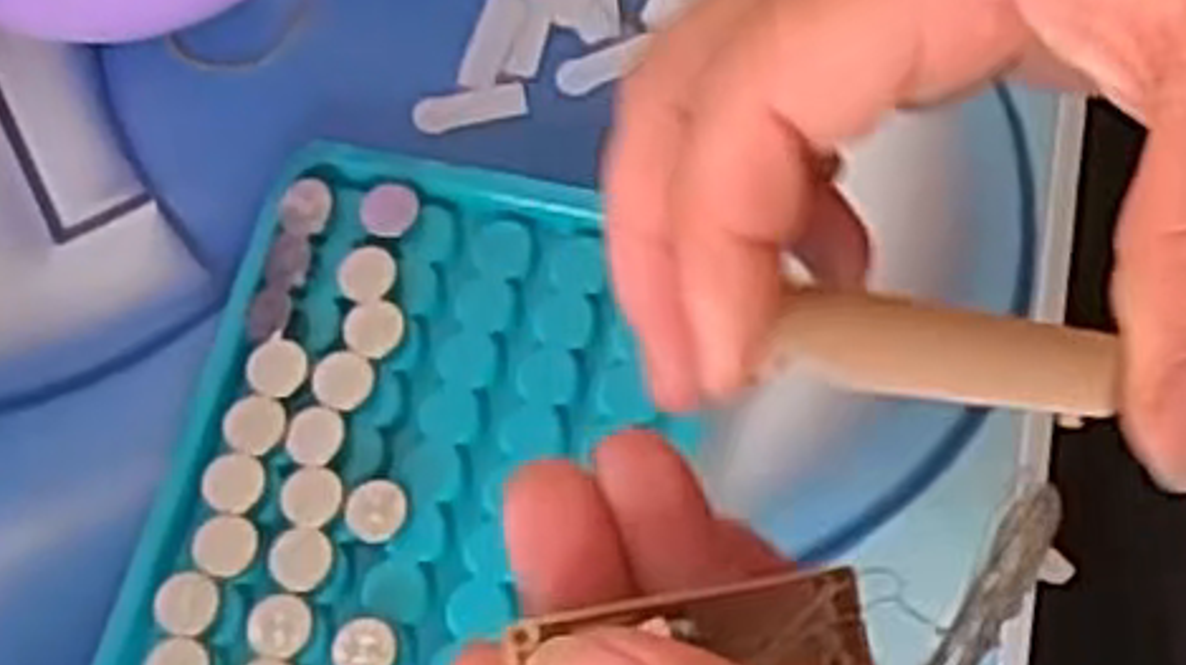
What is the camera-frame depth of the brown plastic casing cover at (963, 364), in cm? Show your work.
Opposite edges: (771, 332), (1117, 383)
Actual size parallel to the image plane ≈ 4.5 cm
Apparent size = √((1117 - 771)² + (383 - 332)²) = 350 px
Focal length ≈ 1700 px
Distance = focal length · actual size / apparent size = 1700 · 4.5 / 350 = 21.9 cm
